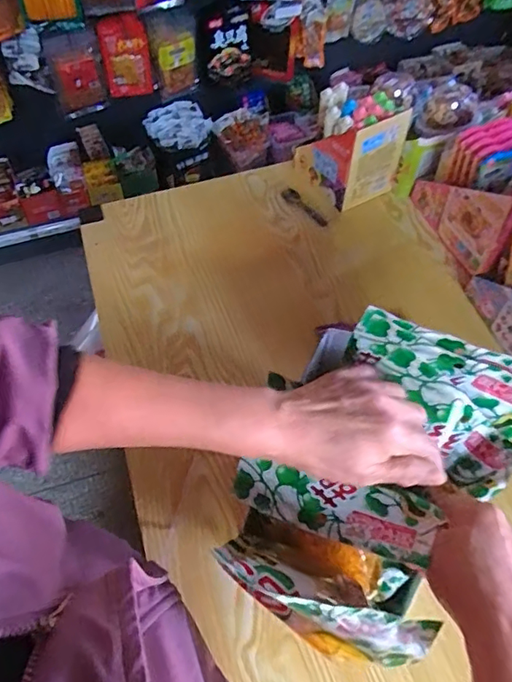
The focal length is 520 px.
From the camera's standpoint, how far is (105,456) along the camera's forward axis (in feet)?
1.93

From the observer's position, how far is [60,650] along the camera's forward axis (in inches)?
7.22

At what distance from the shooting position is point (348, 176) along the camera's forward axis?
0.80m

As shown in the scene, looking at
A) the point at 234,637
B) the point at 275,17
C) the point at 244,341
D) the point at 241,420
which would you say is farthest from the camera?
the point at 275,17

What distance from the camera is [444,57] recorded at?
2.17m

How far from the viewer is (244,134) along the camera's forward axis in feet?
6.31

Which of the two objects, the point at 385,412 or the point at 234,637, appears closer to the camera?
the point at 385,412

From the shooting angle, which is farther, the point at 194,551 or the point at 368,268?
the point at 368,268

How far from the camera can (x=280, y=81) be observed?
74.29 inches

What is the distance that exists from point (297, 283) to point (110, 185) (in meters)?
1.29

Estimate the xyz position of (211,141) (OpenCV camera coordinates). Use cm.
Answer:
(-15.9, -70.3, 176.7)

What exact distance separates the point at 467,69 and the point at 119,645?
8.095 feet

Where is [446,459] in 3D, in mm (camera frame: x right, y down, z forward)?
(157, 96, 465)

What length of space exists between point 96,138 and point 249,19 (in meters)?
0.66

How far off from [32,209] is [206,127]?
2.256 ft

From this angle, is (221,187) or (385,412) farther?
(221,187)

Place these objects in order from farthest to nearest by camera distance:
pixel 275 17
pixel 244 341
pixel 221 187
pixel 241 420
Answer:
pixel 275 17 > pixel 221 187 > pixel 244 341 > pixel 241 420

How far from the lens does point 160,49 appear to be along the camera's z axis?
1.58 meters

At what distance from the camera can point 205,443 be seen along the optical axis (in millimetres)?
385

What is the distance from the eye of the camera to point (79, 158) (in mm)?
1822

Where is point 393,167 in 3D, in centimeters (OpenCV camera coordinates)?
(22.1, -28.4, 85.2)

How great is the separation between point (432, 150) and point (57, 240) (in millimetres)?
1474

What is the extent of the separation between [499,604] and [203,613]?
11.91 inches
